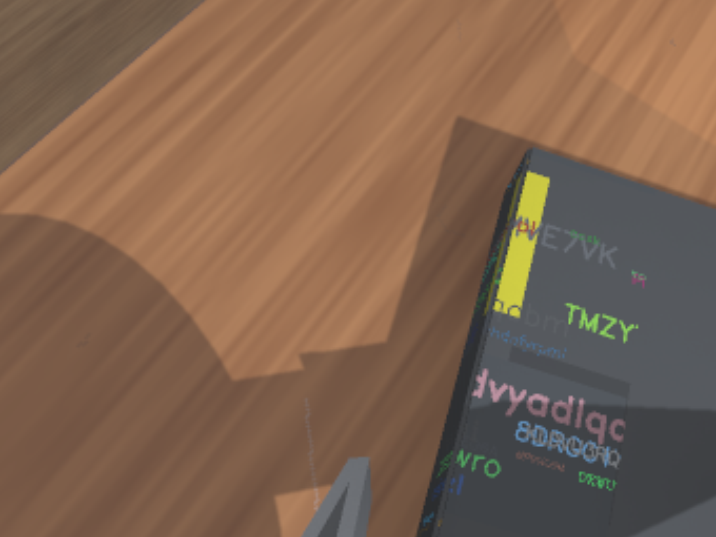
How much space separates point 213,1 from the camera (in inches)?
8.88

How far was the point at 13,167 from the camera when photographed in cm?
19.8

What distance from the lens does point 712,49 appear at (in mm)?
241

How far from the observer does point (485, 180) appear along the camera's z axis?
0.210 meters

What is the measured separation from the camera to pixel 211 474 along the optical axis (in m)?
0.173

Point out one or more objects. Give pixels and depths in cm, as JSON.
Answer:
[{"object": "book", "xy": [658, 527], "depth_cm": 15.3}]

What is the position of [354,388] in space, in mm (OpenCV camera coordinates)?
(0, 27, 183)

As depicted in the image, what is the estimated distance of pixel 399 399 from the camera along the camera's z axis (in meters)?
0.183

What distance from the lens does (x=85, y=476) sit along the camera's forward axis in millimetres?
170

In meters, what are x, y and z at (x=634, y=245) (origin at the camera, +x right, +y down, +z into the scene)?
(0.066, -0.005, 0.180)

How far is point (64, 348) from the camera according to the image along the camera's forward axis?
18.1 centimetres
